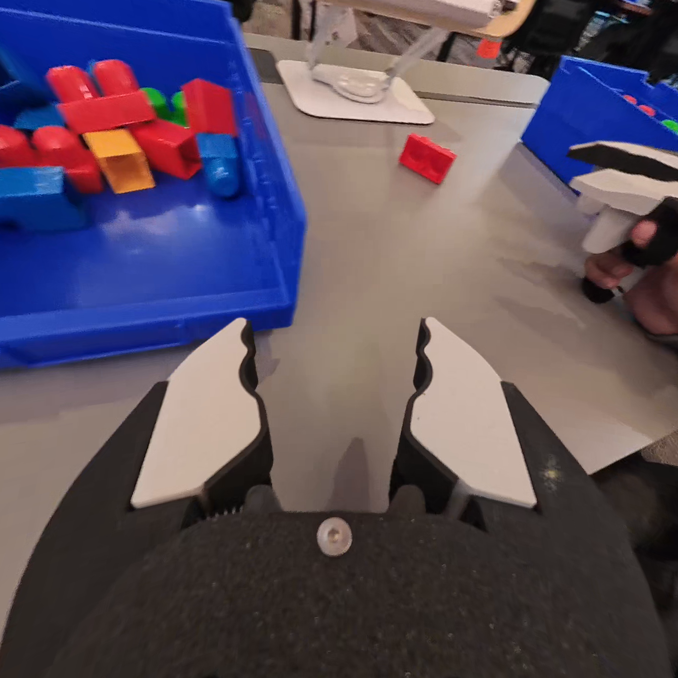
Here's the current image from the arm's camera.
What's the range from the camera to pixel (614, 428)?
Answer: 23.4 centimeters, roughly.
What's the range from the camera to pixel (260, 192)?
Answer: 21.0 centimeters, roughly.
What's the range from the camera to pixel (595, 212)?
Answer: 28.4 centimeters, roughly.
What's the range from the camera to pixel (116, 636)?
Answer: 3.9 centimeters, roughly.
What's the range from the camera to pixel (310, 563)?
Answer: 4.6 centimeters, roughly.
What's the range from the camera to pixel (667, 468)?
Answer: 32.5 centimeters, roughly.
